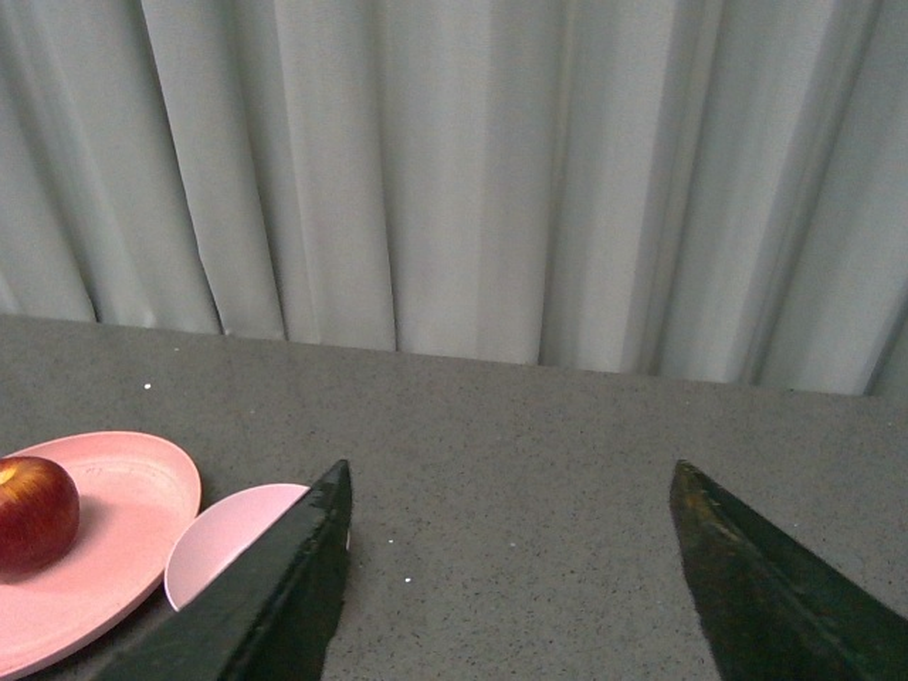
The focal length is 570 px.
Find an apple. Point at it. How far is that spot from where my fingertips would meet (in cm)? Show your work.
Where the fingertips would meet: at (499, 474), depth ≈ 10.0 cm
Apple: at (39, 495), depth ≈ 40.6 cm
Forward = object depth − fingertip depth = 40.6 − 10.0 = 30.6 cm
Right of the fingertips ≈ -30.9 cm
Down from the fingertips ≈ 8.5 cm
Straight-line distance = √(forward² + right² + down²) = √(30.6² + (-30.9)² + 8.5²) = 44.3 cm
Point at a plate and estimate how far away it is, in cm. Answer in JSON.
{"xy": [136, 481], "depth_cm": 49.8}
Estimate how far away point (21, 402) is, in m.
0.611
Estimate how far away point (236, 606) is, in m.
0.066
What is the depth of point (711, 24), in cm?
51.1
